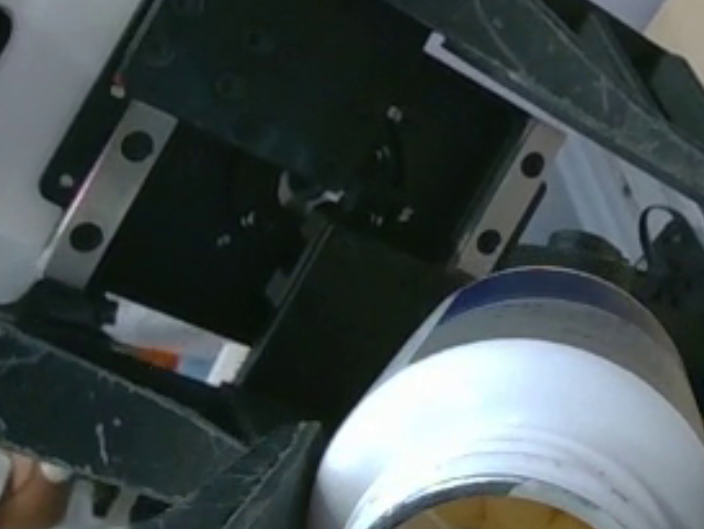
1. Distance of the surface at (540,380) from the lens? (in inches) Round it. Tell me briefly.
5 inches, roughly.
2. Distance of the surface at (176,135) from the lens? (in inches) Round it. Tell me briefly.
9 inches, roughly.
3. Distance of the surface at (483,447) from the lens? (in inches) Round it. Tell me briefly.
5 inches, roughly.
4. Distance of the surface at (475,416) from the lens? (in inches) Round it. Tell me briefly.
5 inches, roughly.
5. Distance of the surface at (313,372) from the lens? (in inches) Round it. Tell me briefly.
10 inches, roughly.
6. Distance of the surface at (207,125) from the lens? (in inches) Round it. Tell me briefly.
9 inches, roughly.
